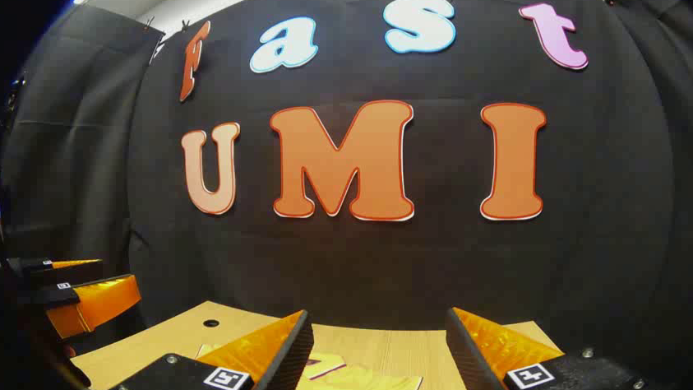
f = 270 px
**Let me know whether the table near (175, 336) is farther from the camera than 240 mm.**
Yes.

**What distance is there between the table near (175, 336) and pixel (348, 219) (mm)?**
Straight line: 647 mm.

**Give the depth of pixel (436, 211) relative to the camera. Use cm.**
Pixel (436, 211) sits about 57.4 cm away.

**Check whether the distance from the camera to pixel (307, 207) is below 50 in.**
Yes.

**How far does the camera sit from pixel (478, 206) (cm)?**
54.4 cm, roughly.

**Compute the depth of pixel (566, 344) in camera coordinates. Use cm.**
It's about 46.7 cm away.

